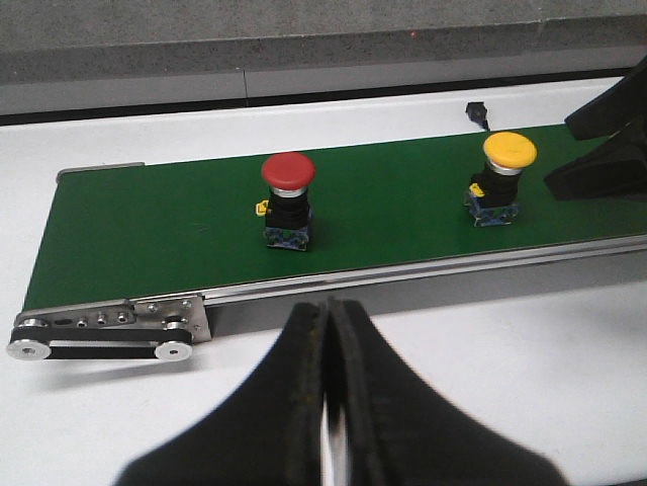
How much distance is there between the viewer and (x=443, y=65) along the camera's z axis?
2.111 ft

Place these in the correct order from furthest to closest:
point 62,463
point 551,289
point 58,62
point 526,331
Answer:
point 58,62, point 551,289, point 526,331, point 62,463

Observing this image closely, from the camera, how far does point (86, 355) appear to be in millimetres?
369

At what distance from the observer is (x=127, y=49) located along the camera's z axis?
562 millimetres

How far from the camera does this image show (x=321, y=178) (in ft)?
1.485

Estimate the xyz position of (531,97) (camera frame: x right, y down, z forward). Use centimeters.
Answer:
(27.5, -16.3, 66.3)

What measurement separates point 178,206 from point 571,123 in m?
0.321

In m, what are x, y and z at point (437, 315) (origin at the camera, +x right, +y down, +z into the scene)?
(0.099, 0.083, 0.437)

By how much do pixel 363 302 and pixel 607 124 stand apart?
23.8cm

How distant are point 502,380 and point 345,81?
16.08 inches

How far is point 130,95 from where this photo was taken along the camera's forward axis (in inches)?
24.16

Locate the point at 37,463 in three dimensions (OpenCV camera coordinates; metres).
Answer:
(-0.203, 0.172, 0.353)

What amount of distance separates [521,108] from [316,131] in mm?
268

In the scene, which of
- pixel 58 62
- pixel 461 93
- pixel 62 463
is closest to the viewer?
pixel 62 463

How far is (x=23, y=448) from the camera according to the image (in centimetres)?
36.0

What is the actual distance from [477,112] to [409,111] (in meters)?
0.083

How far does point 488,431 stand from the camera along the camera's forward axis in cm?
6.7

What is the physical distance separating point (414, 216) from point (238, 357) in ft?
0.619

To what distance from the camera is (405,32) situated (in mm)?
591

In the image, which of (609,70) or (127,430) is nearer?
(127,430)

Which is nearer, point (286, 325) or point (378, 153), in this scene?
point (286, 325)

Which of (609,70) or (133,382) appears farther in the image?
(609,70)

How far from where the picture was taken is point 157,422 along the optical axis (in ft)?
1.225
